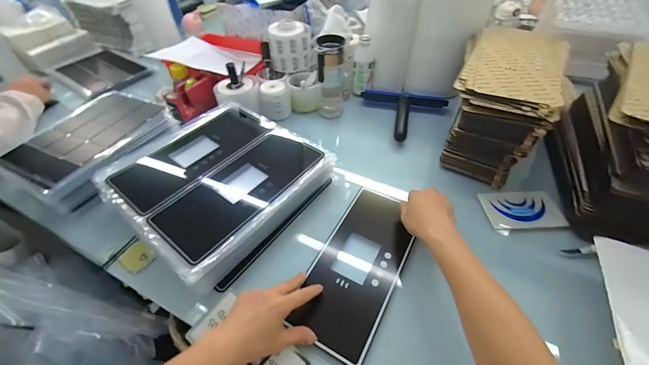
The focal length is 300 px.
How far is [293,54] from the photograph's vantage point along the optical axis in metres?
0.726

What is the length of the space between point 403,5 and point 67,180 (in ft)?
2.575

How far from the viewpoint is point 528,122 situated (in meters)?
0.469

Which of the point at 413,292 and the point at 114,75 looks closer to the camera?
the point at 413,292

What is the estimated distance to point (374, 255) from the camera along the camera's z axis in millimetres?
488

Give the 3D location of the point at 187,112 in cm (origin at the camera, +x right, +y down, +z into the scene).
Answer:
(-33.6, -17.1, 73.1)

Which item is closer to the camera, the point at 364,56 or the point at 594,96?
the point at 594,96

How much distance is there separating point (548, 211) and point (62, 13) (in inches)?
59.97

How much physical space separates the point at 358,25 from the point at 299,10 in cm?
23.6

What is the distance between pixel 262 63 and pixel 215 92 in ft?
0.539

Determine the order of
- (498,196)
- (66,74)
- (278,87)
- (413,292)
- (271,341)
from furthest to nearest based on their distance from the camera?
(66,74) → (278,87) → (498,196) → (413,292) → (271,341)

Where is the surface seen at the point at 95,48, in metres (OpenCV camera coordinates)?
(-0.780, -0.455, 1.013)

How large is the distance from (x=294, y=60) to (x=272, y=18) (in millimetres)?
168

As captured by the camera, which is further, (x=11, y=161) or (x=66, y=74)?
(x=66, y=74)

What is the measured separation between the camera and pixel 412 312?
1.516ft

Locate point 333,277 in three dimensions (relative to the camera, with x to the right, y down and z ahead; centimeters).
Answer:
(1.4, 14.8, 46.3)

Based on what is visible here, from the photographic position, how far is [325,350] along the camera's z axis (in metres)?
0.396

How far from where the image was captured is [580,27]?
0.773 m

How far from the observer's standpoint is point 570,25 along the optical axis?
0.782 meters

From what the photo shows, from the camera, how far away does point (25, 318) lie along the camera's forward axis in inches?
17.47

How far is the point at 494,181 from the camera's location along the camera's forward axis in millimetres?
585

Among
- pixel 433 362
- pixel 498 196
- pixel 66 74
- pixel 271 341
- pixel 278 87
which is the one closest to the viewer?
pixel 271 341

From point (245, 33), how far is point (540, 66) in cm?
76.8
